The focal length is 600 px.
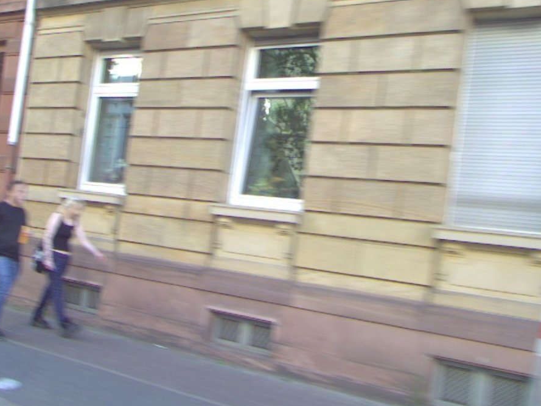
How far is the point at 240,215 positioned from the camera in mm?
7133

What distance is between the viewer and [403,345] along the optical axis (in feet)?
20.1

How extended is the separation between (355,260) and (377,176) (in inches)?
35.0

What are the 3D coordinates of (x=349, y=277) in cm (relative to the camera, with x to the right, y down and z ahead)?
(85, 78, 657)

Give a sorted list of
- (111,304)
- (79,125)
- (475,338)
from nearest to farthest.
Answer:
1. (475,338)
2. (111,304)
3. (79,125)

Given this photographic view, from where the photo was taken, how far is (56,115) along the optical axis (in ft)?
29.4

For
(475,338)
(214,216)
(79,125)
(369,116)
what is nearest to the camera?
(475,338)

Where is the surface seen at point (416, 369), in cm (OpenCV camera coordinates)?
(146, 162, 604)

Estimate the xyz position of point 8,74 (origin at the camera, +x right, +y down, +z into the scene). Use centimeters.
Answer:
(-427, -201, 965)

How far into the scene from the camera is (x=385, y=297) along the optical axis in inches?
249

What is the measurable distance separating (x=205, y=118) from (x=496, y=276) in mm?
3889

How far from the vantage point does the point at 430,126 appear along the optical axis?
636 cm

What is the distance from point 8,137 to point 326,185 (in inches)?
222

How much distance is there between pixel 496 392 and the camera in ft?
19.3

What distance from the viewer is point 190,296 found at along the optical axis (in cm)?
741

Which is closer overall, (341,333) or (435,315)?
(435,315)

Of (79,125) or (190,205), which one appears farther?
(79,125)

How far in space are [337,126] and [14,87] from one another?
5617 millimetres

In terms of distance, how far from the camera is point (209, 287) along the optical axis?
23.8 feet

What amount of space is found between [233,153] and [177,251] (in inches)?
55.4

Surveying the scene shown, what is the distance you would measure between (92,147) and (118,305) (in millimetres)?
2484

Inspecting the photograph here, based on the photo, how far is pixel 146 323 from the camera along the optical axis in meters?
7.67

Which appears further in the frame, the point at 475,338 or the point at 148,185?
the point at 148,185
